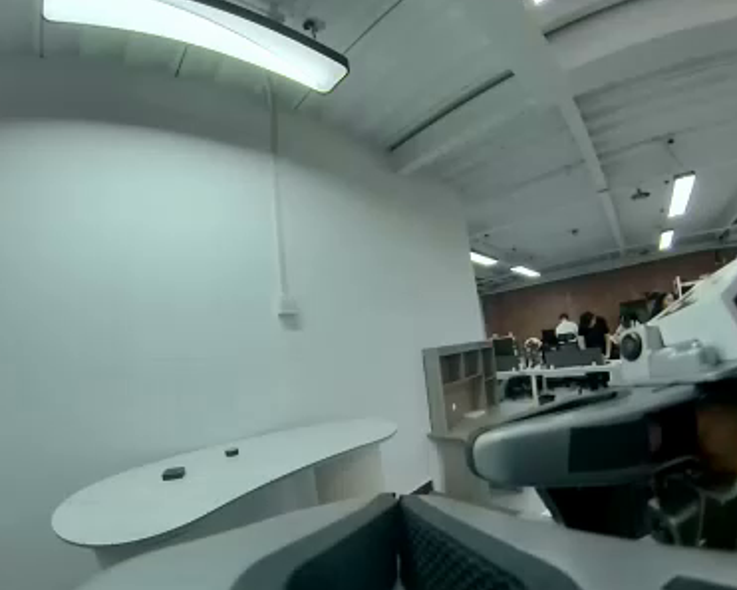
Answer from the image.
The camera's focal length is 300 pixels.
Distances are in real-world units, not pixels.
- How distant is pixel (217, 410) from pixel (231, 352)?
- Roughly 0.26 meters
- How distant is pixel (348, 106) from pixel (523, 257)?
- Roughly 3.86 meters
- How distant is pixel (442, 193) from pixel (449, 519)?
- Roughly 3.02 meters
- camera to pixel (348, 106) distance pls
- Roughly 1.93 meters
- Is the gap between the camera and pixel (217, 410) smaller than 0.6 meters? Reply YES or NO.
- NO
